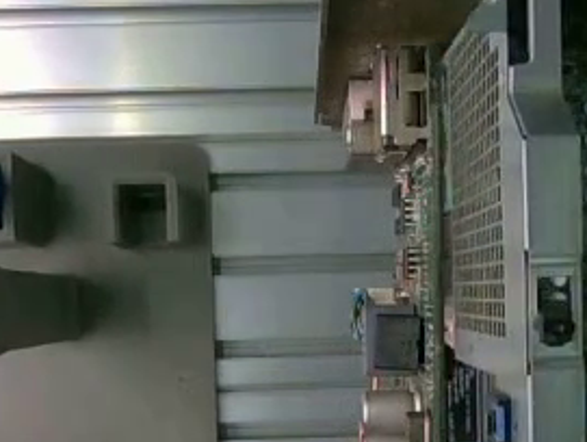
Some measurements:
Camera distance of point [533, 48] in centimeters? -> 26.2
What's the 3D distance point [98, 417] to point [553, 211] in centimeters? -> 24.8
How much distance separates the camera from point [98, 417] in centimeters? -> 40.0
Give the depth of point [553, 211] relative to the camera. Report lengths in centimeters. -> 24.2
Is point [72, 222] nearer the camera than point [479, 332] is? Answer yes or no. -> no
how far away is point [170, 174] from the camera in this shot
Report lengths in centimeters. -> 37.0
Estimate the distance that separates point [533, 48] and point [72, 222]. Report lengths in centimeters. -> 23.5
